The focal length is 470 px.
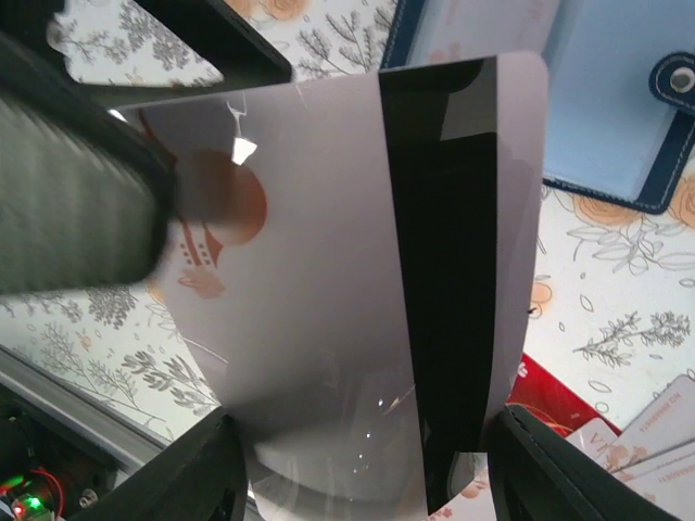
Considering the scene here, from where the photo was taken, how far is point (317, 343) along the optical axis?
2.76 inches

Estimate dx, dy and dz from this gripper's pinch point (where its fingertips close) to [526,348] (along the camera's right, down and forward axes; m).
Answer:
(0.094, 0.014, 0.159)

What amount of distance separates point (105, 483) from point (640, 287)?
0.402 meters

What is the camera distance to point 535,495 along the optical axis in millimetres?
71

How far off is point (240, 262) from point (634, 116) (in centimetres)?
22.6

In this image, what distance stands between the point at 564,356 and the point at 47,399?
0.403m

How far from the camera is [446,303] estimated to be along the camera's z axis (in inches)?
2.56

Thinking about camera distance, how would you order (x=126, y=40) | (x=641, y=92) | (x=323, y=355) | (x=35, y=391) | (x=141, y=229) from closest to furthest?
(x=141, y=229) < (x=323, y=355) < (x=641, y=92) < (x=126, y=40) < (x=35, y=391)

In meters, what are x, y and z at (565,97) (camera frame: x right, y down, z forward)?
(0.107, -0.080, 0.225)

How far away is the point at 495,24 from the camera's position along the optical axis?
0.225 meters

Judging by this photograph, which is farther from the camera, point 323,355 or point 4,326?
point 4,326

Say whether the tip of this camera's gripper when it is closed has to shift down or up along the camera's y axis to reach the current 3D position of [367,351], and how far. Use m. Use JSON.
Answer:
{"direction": "up", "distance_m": 0.021}

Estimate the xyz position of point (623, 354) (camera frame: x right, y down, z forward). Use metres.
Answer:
(0.144, 0.049, 0.236)

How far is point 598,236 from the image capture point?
235mm

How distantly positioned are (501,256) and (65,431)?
0.433m

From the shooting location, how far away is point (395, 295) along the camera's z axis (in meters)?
0.065

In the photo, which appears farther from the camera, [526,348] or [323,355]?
[526,348]

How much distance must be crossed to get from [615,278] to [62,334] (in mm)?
405

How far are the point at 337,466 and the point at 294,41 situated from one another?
0.881 feet

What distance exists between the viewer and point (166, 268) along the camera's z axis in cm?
6.6

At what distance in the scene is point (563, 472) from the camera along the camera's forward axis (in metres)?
0.063

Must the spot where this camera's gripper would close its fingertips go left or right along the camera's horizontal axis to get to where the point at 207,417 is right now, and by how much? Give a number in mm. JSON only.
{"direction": "left", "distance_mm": 31}

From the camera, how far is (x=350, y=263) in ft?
0.205

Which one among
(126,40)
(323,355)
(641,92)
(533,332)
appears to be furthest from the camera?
(126,40)

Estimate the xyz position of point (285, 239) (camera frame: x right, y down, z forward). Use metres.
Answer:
(-0.008, -0.003, 0.061)

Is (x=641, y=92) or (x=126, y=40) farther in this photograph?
(x=126, y=40)

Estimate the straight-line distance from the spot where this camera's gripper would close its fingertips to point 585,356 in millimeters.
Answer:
192
